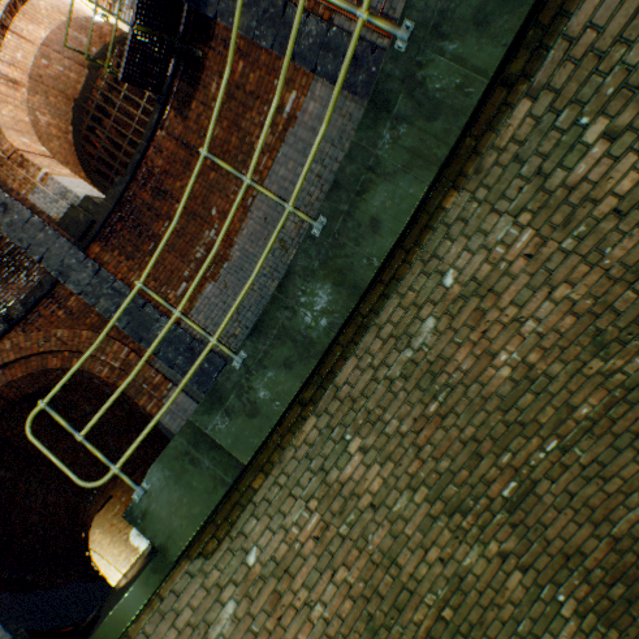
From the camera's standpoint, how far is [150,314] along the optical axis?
749cm

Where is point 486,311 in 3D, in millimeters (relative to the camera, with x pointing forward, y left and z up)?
(3539, -1385, 69)

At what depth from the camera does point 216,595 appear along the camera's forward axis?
3719 millimetres

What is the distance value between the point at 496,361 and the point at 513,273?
0.76 meters

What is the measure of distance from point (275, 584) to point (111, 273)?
6323 mm

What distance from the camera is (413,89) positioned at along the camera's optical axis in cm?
279

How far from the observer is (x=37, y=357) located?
7.45 metres

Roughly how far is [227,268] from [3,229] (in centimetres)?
467

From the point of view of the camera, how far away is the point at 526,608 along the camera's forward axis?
3.69 m

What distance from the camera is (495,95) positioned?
2864mm

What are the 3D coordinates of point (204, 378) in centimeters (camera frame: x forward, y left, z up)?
(721, 201, -102)

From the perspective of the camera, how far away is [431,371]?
150 inches

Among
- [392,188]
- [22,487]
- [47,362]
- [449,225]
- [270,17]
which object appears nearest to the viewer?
[392,188]

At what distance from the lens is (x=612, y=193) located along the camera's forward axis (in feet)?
9.29

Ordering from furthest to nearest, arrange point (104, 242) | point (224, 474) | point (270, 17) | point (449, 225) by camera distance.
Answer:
point (104, 242) → point (270, 17) → point (224, 474) → point (449, 225)

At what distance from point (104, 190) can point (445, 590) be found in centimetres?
1195

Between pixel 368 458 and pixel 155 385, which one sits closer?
pixel 368 458

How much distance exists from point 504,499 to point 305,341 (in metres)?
2.22

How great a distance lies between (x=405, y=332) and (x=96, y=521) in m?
19.2

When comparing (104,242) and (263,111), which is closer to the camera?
(263,111)

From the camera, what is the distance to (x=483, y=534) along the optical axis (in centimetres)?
379

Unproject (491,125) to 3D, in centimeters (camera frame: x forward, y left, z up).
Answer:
(297, -121, 137)

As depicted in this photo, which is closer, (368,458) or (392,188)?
(392,188)
